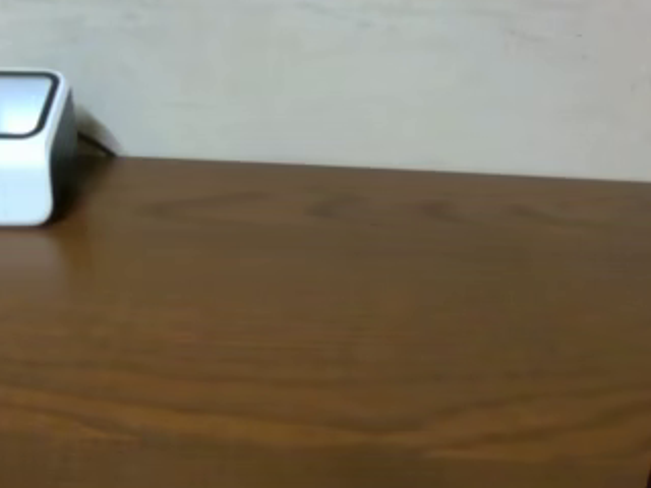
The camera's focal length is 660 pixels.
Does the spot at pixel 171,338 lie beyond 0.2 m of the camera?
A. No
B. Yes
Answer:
B.
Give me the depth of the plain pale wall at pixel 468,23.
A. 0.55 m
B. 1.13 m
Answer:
A.
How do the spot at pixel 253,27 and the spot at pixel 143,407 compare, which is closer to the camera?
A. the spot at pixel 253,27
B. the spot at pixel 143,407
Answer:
B.
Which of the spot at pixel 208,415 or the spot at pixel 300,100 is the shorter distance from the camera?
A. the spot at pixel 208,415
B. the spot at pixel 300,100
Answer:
A.
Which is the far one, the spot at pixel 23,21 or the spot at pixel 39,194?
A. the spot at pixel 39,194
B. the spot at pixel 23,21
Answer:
B.
